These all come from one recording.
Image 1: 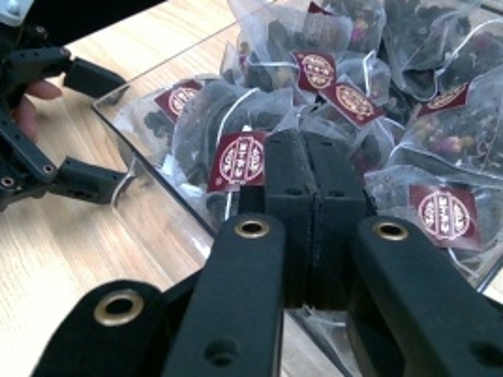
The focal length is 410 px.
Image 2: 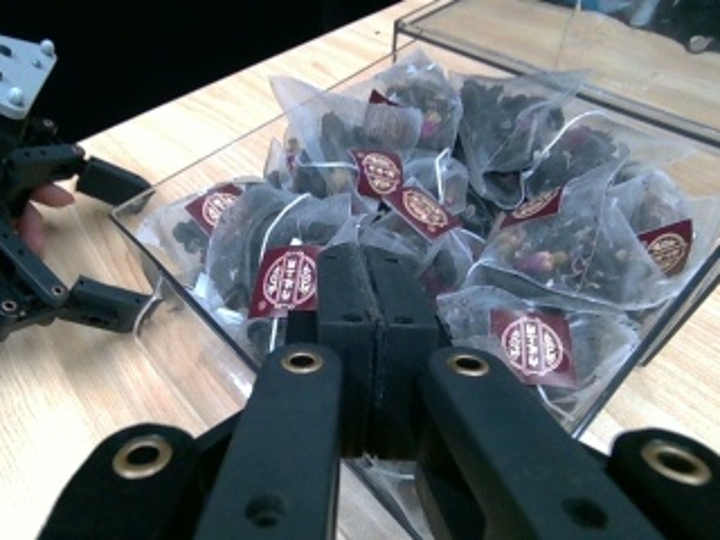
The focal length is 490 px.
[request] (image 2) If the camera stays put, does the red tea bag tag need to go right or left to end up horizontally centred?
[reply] left
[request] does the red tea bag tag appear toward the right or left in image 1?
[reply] right
